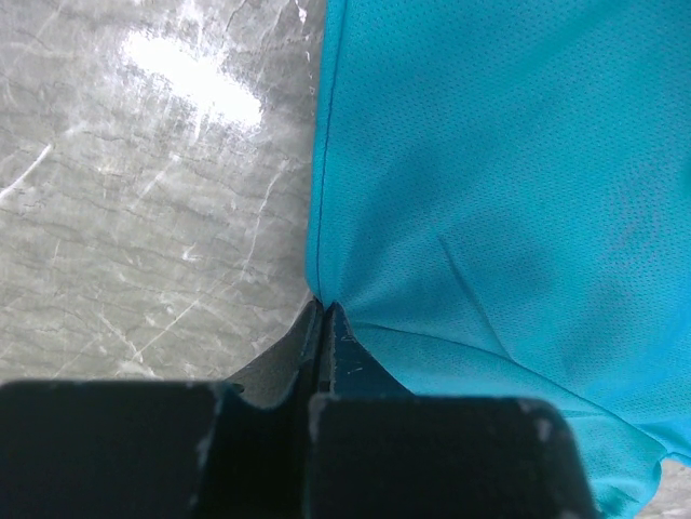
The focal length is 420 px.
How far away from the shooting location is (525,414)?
3.3 centimetres

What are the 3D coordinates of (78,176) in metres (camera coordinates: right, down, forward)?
(-0.079, -0.025, 0.124)

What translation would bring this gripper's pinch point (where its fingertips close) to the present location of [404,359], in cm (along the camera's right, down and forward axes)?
(2.9, 1.9, 1.2)

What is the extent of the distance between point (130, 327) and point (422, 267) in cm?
10.9

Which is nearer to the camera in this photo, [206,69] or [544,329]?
[206,69]

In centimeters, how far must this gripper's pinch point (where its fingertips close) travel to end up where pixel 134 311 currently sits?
7.0

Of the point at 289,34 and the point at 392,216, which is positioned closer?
the point at 289,34

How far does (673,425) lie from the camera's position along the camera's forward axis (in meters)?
0.180

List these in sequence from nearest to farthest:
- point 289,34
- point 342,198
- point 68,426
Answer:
point 68,426 → point 289,34 → point 342,198

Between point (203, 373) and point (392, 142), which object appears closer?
point (392, 142)

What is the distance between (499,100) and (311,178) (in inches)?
2.21

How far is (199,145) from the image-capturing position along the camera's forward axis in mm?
119

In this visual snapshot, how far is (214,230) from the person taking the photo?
0.134 m

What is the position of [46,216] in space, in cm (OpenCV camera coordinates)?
(-9.3, -1.4, 13.1)

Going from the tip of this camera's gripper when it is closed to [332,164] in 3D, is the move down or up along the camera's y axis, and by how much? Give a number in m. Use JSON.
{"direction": "up", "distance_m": 0.046}

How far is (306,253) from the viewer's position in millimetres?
139

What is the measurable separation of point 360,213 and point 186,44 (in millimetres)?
65

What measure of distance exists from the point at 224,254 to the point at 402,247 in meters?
0.058

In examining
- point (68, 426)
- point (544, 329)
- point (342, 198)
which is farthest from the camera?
point (544, 329)

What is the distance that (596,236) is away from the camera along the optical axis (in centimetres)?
13.4

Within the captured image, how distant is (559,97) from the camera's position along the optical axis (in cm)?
11.3

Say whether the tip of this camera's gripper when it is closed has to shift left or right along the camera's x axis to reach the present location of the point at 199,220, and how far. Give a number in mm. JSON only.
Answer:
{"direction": "left", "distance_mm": 39}

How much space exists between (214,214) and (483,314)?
0.320 ft

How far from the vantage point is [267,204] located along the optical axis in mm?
130

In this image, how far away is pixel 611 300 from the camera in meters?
0.145

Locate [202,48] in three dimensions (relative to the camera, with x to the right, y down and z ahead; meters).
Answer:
(-0.036, -0.054, 0.106)
